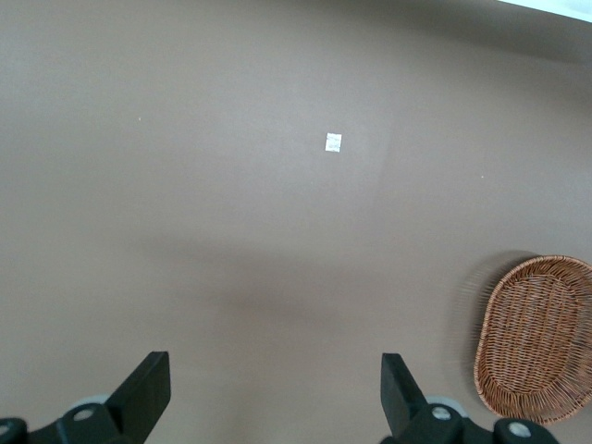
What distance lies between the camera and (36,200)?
58.4cm

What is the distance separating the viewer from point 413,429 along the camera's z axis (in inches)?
3.51

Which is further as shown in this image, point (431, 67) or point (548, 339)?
point (548, 339)

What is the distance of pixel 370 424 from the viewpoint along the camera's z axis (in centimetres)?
65.1

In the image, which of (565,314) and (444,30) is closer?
(444,30)

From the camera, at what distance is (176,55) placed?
0.560 m

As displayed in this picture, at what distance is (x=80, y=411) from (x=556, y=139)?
0.730m

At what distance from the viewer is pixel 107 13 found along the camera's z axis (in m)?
0.549

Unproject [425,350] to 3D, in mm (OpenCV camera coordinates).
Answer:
(227, 220, 638)

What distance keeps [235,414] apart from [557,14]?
0.857 meters

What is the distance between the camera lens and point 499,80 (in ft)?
1.905

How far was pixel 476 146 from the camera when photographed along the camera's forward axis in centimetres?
59.3

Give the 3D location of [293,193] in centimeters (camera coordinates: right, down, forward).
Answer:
(-0.8, -5.5, 59.5)

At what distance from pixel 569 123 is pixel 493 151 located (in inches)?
5.35

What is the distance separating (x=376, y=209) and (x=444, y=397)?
0.368 metres

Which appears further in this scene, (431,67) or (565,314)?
(565,314)

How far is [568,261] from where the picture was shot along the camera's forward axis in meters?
0.589

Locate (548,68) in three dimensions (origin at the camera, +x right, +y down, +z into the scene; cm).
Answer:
(40.7, -25.8, 58.3)

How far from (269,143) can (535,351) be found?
0.593 metres

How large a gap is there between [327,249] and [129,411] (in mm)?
514

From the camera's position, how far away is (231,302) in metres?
0.615
